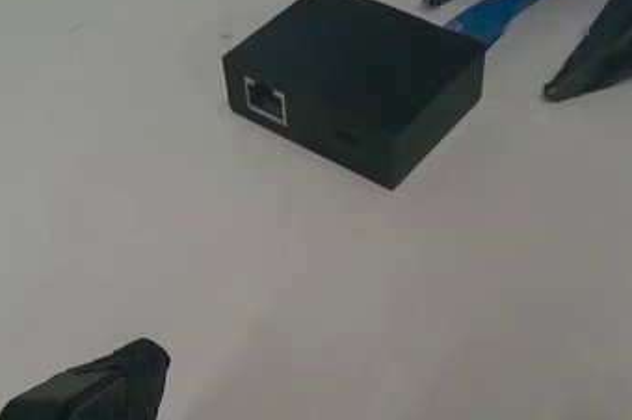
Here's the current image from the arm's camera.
<question>What gripper opening do I need for the small black box located at 354,78?</question>
<answer>60 mm</answer>
